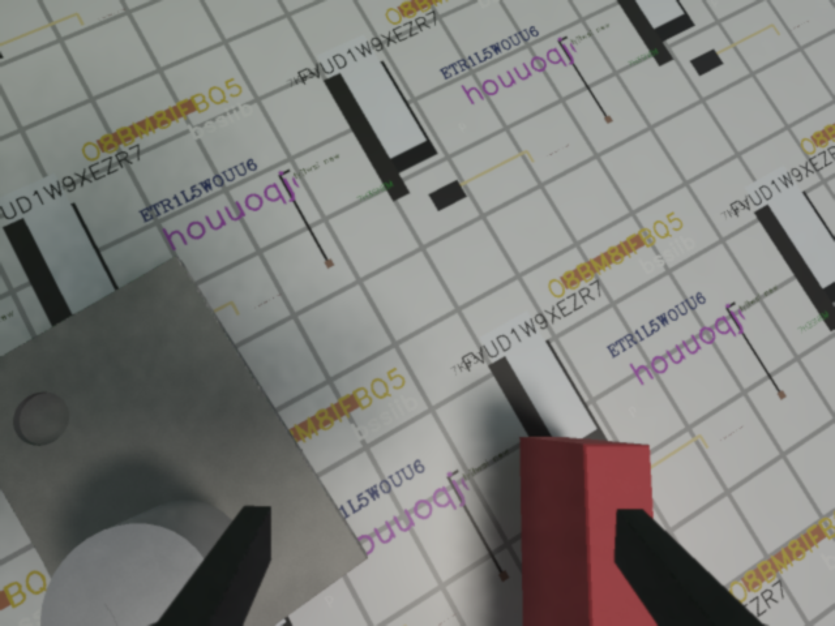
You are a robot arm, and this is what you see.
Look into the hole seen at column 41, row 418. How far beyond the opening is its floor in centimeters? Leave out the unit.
0.5
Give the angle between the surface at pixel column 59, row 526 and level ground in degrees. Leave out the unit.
0
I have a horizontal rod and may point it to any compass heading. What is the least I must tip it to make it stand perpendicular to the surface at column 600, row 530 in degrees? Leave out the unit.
90
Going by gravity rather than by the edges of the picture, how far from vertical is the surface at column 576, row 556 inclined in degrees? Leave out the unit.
0
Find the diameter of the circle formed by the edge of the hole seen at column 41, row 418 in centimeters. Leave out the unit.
2.3
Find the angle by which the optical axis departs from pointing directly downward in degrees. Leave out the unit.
11
